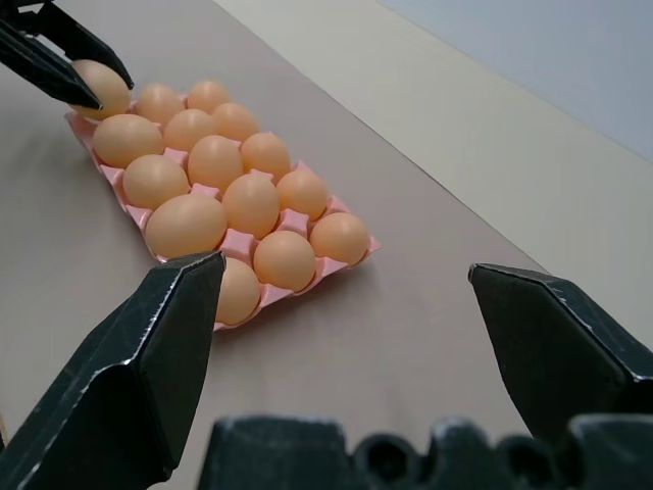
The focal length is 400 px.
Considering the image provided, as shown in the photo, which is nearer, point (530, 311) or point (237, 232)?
point (530, 311)

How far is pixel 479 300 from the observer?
9.9 cm

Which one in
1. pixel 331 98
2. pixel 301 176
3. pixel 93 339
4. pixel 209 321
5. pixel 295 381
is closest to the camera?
pixel 93 339

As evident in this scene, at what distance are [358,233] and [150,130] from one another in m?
0.174

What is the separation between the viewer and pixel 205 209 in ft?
0.810

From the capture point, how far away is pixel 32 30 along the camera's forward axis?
11.04 inches

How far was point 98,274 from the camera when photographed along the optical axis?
252 mm

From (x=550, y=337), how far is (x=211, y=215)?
0.210 m

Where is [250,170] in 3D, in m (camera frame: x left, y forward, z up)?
(0.053, 0.307, 0.056)

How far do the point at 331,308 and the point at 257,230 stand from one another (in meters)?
0.071

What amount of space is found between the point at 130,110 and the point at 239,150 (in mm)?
107

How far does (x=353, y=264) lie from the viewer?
27.5 cm

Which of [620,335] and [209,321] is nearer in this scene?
[620,335]

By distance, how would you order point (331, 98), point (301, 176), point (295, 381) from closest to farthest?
1. point (295, 381)
2. point (301, 176)
3. point (331, 98)

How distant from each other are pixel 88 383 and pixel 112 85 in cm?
31.1

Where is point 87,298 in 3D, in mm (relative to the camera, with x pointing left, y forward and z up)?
(138, 237, -32)

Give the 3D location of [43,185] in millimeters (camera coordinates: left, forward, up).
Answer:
(205, 295, 44)

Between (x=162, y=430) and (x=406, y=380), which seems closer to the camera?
(x=162, y=430)

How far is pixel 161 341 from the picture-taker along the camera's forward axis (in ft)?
0.205

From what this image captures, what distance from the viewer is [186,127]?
1.016ft

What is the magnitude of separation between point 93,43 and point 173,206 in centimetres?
17.6

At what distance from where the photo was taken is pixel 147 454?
64 millimetres

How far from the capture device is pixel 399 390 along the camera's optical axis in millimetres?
227
